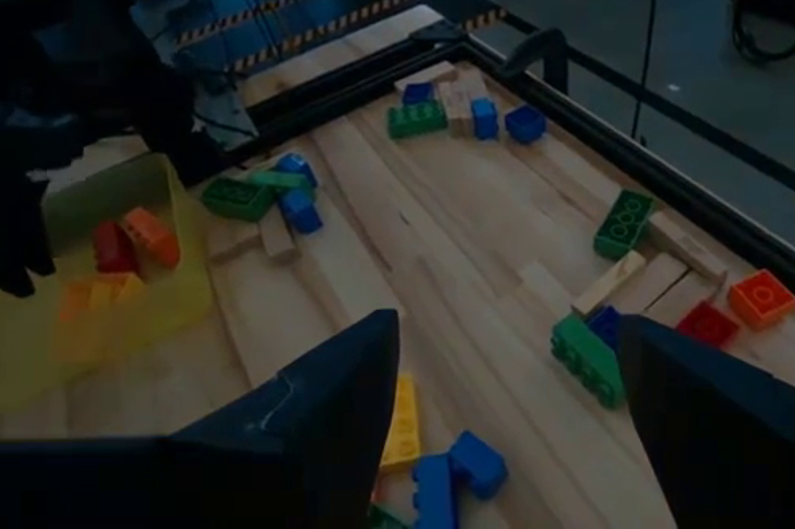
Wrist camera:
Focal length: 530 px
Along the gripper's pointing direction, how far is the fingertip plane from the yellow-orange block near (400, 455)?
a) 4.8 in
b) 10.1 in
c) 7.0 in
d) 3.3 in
c
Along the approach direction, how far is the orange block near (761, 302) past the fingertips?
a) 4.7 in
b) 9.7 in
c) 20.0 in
b
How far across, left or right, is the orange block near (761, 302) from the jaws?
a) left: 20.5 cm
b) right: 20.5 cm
b
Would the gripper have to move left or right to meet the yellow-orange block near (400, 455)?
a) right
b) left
b
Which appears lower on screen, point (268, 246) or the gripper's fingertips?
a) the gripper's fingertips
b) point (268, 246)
a
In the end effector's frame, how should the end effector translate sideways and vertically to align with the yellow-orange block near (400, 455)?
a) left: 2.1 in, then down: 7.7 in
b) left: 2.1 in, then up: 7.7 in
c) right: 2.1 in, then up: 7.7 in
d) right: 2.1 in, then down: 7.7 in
a
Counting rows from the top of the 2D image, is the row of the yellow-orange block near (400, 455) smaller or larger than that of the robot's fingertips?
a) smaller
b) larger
b
